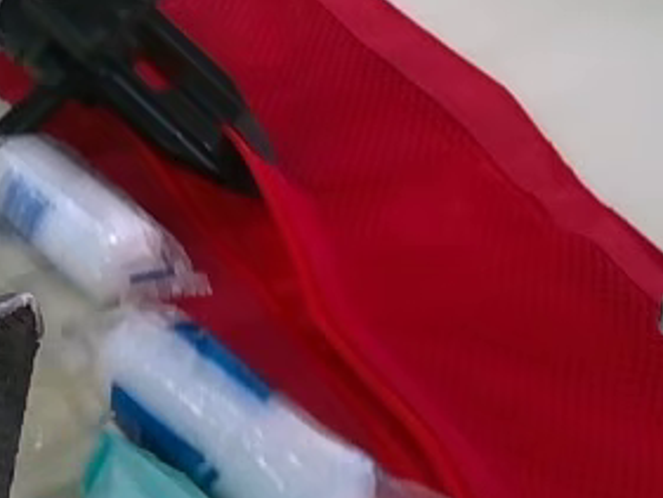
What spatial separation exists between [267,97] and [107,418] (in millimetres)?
158

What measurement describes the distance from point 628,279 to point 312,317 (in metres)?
0.112

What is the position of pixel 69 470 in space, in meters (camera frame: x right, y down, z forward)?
(-0.070, 0.059, 0.239)

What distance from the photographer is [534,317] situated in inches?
11.98

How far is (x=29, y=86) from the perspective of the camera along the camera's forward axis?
346mm

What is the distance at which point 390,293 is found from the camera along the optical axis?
30.3 cm

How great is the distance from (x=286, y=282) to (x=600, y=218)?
120mm

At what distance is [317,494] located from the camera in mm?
234

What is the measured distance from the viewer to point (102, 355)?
261mm

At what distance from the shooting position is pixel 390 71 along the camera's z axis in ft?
1.250

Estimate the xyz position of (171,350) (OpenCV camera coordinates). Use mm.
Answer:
(-46, 29, 257)

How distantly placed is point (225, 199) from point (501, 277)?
0.320ft

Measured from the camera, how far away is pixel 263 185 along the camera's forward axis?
312mm

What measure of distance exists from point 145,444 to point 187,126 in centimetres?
11.7

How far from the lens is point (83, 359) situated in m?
0.263

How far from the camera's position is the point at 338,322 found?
11.24 inches

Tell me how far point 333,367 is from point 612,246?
0.115 metres

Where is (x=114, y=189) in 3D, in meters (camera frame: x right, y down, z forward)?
(-0.071, -0.019, 0.297)
